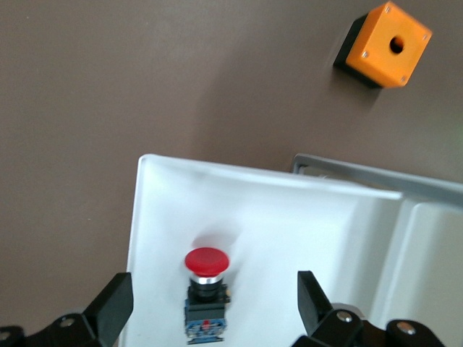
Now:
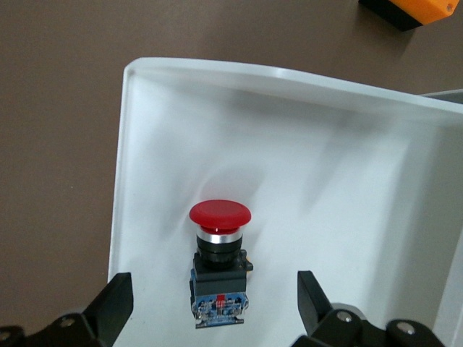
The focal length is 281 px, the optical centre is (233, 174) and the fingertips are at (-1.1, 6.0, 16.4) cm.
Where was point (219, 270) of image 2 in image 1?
[205, 302]
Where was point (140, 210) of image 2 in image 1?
[147, 255]
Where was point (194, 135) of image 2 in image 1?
[189, 202]
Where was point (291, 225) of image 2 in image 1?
[261, 267]
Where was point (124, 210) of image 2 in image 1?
[136, 254]
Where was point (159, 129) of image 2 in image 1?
[163, 198]
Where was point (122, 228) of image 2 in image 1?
[134, 267]
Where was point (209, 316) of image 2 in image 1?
[197, 335]
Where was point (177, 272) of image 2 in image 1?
[174, 301]
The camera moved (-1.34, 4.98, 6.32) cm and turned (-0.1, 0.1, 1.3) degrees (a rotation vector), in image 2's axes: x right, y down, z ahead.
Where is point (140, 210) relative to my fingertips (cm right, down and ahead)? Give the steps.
Match in image 1: (147, 255)
Lens distortion: small
Corrected for the turn = (147, 255) rotated by (0.1, -0.1, -1.3) degrees = (148, 256)
Shift in y = 256 - 210 = 46 px
Pixels from centre = 256 - 174 = 82 px
Depth = (focal length * move down - pixels from centre * move ahead) / shift = (281 * 4.98 - 82 * 6.32) / 46 = (1399.38 - 518.24) / 46 = 881.14 / 46 = 19.2 cm
Right of the camera = (x - centre x) * depth / focal length = (140 - 233) * 19.2 / 281 = -6.4 cm
Down from the camera = (y - centre y) * depth / focal length = (210 - 174) * 19.2 / 281 = 2.5 cm
From the fingertips = (right, down, depth) - fingertips = (-6.4, 2.5, 19.2) - (-1.1, 6.0, 16.4) = (-5.3, -3.5, 2.8) cm
Between the fingers? no
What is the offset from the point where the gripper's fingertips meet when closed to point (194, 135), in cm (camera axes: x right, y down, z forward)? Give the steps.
Match in image 1: (189, 202)
Lens distortion: small
Corrected for the turn = (189, 202) rotated by (0.1, -0.1, -1.3) degrees = (189, 203)
Shift in y = 203 - 135 = 68 px
Pixels from centre = 203 - 174 = 29 px
Depth = (focal length * move down - pixels from centre * move ahead) / shift = (281 * 4.98 - 29 * 6.32) / 68 = (1399.38 - 183.28) / 68 = 1216.1 / 68 = 17.9 cm
Right of the camera = (x - centre x) * depth / focal length = (194 - 233) * 17.9 / 281 = -2.5 cm
Down from the camera = (y - centre y) * depth / focal length = (135 - 174) * 17.9 / 281 = -2.5 cm
From the fingertips = (right, down, depth) - fingertips = (-2.5, -2.5, 17.9) - (-1.1, 6.0, 16.4) = (-1.4, -8.5, 1.5) cm
Between the fingers? no
